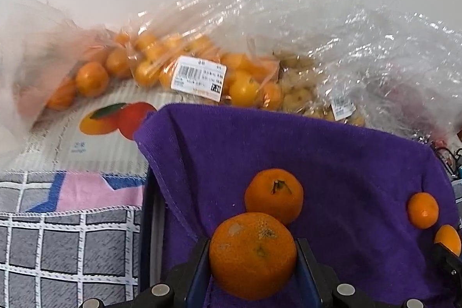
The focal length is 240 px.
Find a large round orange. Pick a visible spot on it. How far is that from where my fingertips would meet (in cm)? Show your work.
Where the fingertips would meet: pixel (251, 246), depth: about 13.1 cm
Large round orange: pixel (252, 253), depth: about 9.5 cm
Forward = object depth - fingertip depth = 9.5 - 13.1 = -3.6 cm
Right of the fingertips: about 0.1 cm
Down from the fingertips: about -0.6 cm
Total distance = sqrt(forward^2 + right^2 + down^2) = sqrt((-3.6)^2 + 0.1^2 + (-0.6)^2) = 3.7 cm
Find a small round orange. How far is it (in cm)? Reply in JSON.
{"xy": [423, 211], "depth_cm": 20.6}
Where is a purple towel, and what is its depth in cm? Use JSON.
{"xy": [358, 177], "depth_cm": 22.6}
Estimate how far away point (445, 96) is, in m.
0.196
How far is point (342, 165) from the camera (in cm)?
22.9
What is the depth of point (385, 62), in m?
0.202
